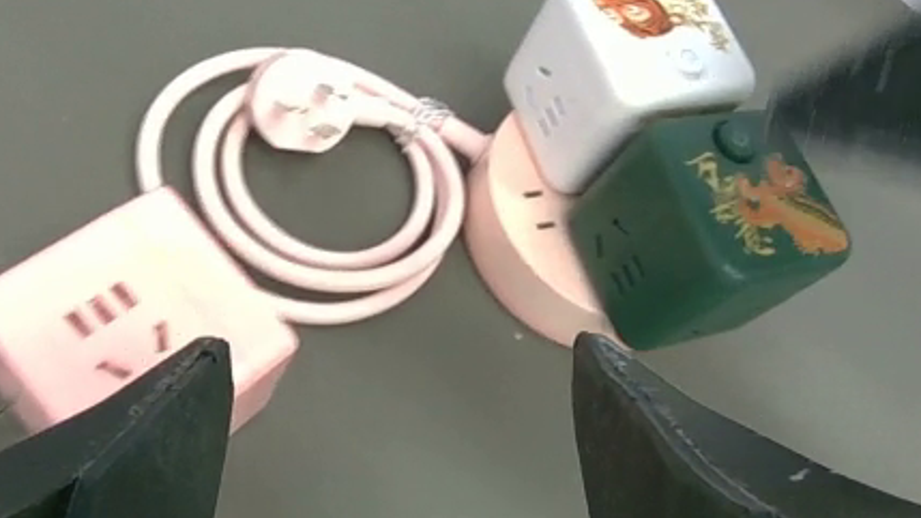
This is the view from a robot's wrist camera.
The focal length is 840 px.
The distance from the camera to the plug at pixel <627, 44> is 26.4 cm.
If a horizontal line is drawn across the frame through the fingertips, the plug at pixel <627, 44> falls above it.
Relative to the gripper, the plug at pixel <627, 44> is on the right.
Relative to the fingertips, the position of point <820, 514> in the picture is lower.
